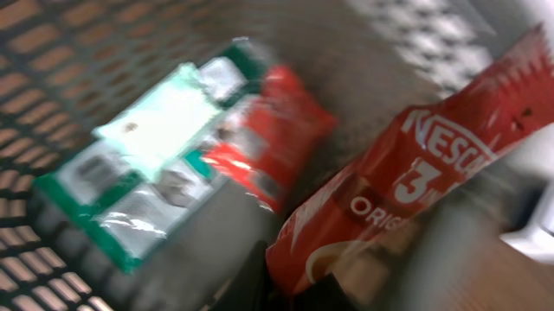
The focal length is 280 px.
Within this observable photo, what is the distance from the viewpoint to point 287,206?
1.207 feet

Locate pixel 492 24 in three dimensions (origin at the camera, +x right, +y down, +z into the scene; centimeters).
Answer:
(16.4, -10.1, 21.4)

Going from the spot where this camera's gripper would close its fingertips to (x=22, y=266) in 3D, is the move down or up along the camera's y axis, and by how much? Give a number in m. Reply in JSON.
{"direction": "down", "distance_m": 0.059}

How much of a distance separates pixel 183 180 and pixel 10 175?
15.7 cm

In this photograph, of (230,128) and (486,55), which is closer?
(486,55)

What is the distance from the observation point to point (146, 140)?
0.318 m

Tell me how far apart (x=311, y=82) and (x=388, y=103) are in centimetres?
11.7

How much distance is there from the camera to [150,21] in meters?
0.258

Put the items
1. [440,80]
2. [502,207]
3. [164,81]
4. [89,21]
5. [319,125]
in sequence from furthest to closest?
[502,207], [319,125], [164,81], [440,80], [89,21]

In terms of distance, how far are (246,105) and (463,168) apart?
0.328 m

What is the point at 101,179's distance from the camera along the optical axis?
31.0 cm

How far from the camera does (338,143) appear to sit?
404 millimetres

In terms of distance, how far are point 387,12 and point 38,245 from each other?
40.6 centimetres

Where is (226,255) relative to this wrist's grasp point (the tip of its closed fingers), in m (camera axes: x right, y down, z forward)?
(-0.062, 0.086, 0.244)

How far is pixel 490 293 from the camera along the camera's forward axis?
0.476 metres

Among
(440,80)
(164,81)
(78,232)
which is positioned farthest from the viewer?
(164,81)

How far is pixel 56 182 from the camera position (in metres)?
0.297

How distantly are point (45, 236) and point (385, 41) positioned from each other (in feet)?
1.324

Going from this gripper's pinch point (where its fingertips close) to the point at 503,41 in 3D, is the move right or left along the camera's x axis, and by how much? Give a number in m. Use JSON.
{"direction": "right", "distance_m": 0.175}

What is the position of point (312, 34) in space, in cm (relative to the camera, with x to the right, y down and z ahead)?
(4.2, -15.1, 34.6)

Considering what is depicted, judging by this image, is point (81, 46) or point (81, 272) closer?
point (81, 46)

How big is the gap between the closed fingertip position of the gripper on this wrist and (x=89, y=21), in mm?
226

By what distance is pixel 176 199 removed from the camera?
329 mm

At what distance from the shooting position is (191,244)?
1.086 feet

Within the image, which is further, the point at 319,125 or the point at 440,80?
the point at 319,125

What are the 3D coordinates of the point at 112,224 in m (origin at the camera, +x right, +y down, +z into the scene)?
(-0.182, 0.075, 0.306)

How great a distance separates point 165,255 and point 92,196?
4.06 inches
